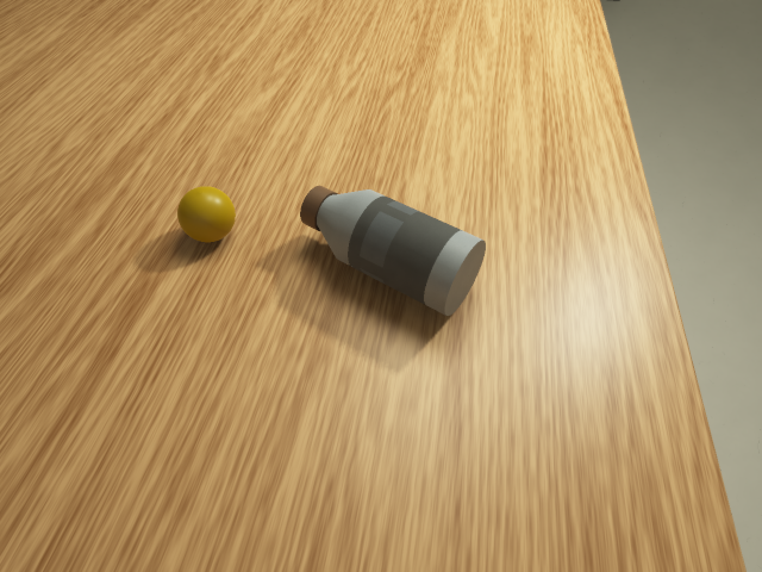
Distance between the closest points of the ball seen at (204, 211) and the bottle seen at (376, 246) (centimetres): 4.9 centimetres
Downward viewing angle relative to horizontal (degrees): 48°
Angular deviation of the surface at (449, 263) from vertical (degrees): 55°
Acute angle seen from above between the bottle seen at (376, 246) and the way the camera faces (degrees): 58°
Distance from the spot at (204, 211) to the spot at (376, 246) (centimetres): 12.4 centimetres
